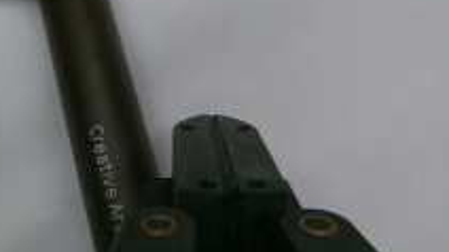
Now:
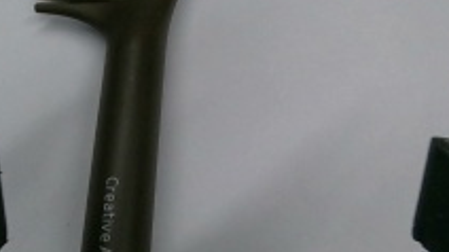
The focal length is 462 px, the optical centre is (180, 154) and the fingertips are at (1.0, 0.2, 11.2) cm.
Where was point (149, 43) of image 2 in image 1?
out of view
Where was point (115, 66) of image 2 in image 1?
[55, 10]
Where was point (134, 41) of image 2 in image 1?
out of view
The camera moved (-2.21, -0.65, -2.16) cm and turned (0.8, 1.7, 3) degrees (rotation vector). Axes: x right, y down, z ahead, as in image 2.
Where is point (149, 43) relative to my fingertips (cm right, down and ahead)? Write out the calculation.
In image 1: out of view, so can't triangulate
Depth by eye ~ 14.4 cm
Right of the camera = (x - centre x) * depth / focal length = (149 - 180) * 14.4 / 462 = -1.0 cm
Down from the camera = (y - centre y) * depth / focal length = (43 - 154) * 14.4 / 462 = -3.5 cm
From the fingertips = (right, down, depth) - fingertips = (-1.0, -3.5, 14.4) - (1.0, 0.2, 11.2) = (-2.0, -3.7, 3.2) cm
Would closing now pinch that exact spot? no
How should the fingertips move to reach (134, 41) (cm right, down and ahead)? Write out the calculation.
In image 1: out of view, so can't triangulate
Depth by eye ~ 14.2 cm
Right of the camera = (x - centre x) * depth / focal length = (134 - 180) * 14.2 / 462 = -1.4 cm
Down from the camera = (y - centre y) * depth / focal length = (41 - 154) * 14.2 / 462 = -3.5 cm
From the fingertips = (right, down, depth) - fingertips = (-1.4, -3.5, 14.2) - (1.0, 0.2, 11.2) = (-2.4, -3.7, 3.0) cm
Would closing now pinch that exact spot? no
